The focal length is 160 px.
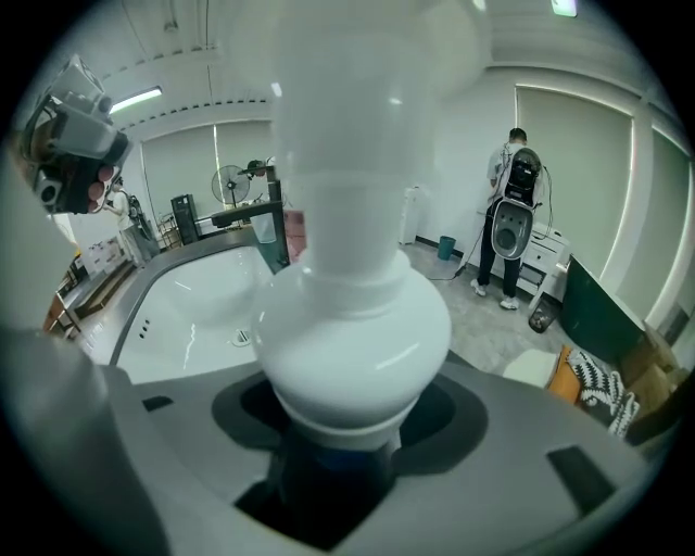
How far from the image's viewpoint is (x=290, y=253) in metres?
0.23

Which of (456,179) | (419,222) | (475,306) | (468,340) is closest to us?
(468,340)

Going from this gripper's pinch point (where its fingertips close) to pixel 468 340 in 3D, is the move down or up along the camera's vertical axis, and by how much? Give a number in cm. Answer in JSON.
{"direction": "down", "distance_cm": 41.3}

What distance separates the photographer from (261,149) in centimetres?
301.5

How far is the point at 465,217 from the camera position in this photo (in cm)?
193.3

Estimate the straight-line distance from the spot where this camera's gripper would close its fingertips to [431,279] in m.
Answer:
1.81

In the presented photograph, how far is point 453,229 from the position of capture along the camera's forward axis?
6.963 feet

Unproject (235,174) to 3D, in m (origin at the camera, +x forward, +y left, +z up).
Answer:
(2.548, 2.150, 1.988)

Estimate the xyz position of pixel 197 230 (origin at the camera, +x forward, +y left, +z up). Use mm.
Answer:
(2842, 3287, 1004)

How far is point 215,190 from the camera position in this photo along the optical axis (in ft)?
9.36

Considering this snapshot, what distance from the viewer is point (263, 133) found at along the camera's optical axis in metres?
2.85

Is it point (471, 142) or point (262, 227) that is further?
point (471, 142)

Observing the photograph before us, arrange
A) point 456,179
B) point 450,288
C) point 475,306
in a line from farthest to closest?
point 456,179 > point 450,288 > point 475,306

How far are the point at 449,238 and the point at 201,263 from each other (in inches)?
101.35

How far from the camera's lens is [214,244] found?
0.46m

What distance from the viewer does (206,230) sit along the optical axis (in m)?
2.98

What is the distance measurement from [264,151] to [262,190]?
3.109 ft

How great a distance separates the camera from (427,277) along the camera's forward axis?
1.69 meters

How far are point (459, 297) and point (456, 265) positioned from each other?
0.72 metres

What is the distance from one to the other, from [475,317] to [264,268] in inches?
61.33

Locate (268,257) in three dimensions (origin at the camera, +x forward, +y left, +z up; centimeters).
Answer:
(36.0, 17.8, 4.2)

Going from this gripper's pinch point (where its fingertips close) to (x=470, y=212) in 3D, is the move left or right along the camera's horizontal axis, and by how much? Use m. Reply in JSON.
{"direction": "right", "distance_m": 1.731}

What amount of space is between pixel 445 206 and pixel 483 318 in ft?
5.62

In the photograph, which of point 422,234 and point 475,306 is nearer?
point 475,306

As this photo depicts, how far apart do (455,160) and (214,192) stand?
179.84 inches

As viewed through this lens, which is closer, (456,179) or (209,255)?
(209,255)

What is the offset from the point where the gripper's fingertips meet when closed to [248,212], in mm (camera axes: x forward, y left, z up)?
(120, 145, 153)
